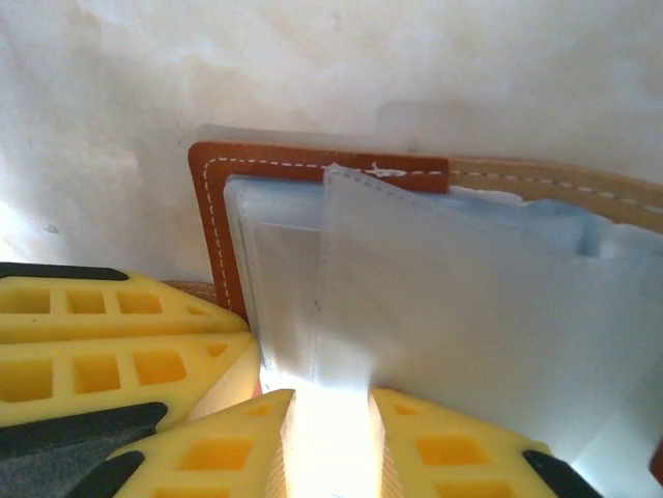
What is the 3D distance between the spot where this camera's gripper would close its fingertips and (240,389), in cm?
2.2

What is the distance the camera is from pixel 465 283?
7.3cm

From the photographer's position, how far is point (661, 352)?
65 mm

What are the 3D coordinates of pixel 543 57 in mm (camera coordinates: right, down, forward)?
(32, -29, 60)

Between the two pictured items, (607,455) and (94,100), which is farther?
(94,100)

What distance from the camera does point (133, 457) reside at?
0.06 metres

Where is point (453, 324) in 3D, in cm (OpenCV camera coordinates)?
(2.3, 1.4, 7.8)

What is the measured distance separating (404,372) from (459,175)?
0.141ft

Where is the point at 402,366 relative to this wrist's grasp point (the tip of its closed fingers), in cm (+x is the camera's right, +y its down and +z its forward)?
(1.5, -1.1, -0.6)

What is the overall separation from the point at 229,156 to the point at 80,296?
0.05m

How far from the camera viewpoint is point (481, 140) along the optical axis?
0.07 meters

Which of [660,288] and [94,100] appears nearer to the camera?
[660,288]

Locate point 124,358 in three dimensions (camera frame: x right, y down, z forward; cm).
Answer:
(-4.1, 2.1, 8.0)

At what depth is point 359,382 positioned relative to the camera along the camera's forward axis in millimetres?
95

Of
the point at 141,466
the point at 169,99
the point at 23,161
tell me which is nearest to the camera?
the point at 141,466

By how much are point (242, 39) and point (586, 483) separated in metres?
0.09

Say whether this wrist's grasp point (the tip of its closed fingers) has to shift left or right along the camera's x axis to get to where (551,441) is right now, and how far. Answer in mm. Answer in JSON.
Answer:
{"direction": "right", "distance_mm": 43}

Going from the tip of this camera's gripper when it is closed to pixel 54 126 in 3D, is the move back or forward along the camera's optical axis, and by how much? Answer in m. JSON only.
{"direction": "forward", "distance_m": 0.018}

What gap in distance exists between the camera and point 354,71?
7.2 cm

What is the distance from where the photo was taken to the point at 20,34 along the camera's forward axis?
100 mm

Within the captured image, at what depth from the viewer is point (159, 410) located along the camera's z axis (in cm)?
7.3

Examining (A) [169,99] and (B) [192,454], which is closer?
(B) [192,454]

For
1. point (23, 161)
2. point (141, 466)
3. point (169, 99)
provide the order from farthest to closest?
point (23, 161), point (169, 99), point (141, 466)

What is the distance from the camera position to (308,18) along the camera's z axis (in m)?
0.07

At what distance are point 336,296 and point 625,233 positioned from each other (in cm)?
5.3
